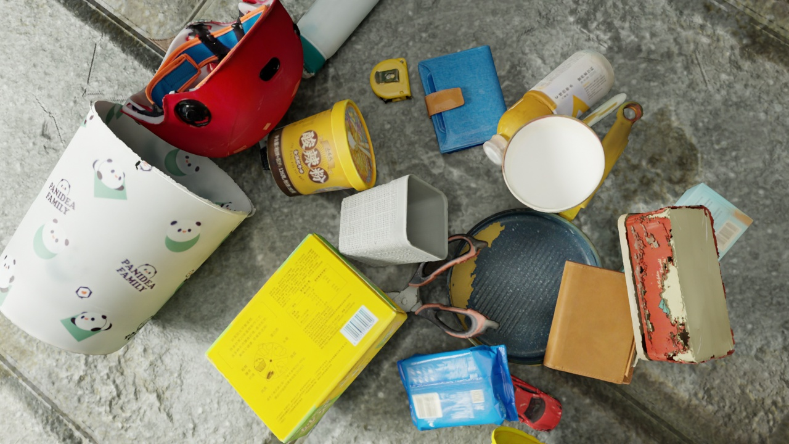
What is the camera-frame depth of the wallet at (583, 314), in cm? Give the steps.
Opposite edges: (610, 270), (586, 377)
Real size parallel to the image plane ≈ 13.1 cm
Size in the image = √((610 − 586)² + (377 − 270)²) = 110 px
Focal length ≈ 570 px
Distance from the camera = focal length × real size / size in the image = 570 × 13.1 / 110 = 67.9 cm
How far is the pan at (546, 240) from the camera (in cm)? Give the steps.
Opposite edges: (623, 104), (476, 345)
Real size parallel to the image plane ≈ 35.6 cm
Size in the image = √((623 − 476)² + (345 − 104)²) = 282 px
Distance from the camera = focal length × real size / size in the image = 570 × 35.6 / 282 = 72.0 cm
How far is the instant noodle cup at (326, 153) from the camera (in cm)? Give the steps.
Opposite edges: (262, 153), (374, 153)
Real size parallel to the image plane ≈ 14.8 cm
Size in the image = 374 − 262 = 112 px
Distance from the camera = focal length × real size / size in the image = 570 × 14.8 / 112 = 75.3 cm
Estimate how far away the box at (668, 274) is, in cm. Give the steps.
Opposite edges: (661, 208), (688, 363)
Real size parallel to the image plane ≈ 17.3 cm
Size in the image = √((688 − 661)² + (363 − 208)²) = 157 px
Distance from the camera = focal length × real size / size in the image = 570 × 17.3 / 157 = 62.8 cm
